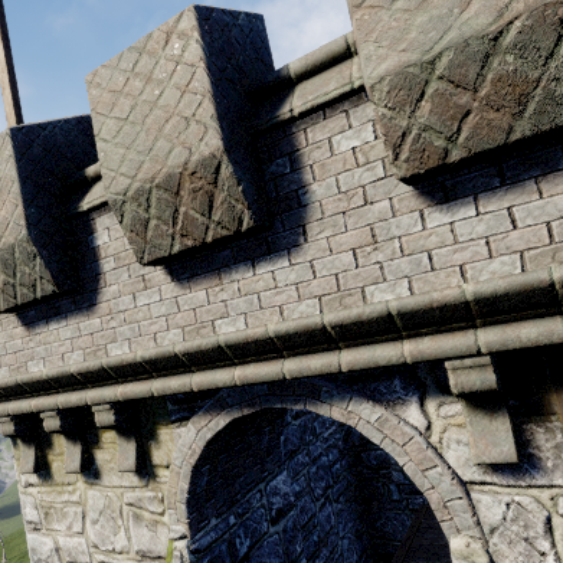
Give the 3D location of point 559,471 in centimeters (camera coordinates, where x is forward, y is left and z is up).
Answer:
(336, -204, -139)

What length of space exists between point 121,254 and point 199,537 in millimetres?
3287

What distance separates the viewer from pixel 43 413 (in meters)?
5.76

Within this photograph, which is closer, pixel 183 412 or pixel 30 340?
pixel 183 412

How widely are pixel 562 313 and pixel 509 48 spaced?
1.68m

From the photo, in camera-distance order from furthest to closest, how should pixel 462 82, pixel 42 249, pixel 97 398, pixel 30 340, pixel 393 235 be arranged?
pixel 30 340 → pixel 97 398 → pixel 42 249 → pixel 393 235 → pixel 462 82

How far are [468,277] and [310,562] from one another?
902 cm

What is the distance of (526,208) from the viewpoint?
9.81 ft

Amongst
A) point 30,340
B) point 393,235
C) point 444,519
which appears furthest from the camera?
point 30,340

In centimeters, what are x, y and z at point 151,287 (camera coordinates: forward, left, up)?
(463, 130, -6)

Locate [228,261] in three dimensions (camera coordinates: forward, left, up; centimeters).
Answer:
(416, 48, 18)

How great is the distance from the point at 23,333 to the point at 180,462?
8.45ft

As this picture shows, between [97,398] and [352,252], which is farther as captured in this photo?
[97,398]

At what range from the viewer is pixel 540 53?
2575 mm

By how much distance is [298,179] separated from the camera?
3.78 m

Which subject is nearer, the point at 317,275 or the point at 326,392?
the point at 317,275

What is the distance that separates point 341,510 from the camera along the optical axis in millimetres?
11521

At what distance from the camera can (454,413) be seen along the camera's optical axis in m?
3.71

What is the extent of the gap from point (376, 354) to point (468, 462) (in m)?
1.16

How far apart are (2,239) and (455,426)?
4.86 metres

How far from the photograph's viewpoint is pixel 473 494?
3.66 meters

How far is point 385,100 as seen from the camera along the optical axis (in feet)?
9.75

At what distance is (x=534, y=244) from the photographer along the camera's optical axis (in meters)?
2.97
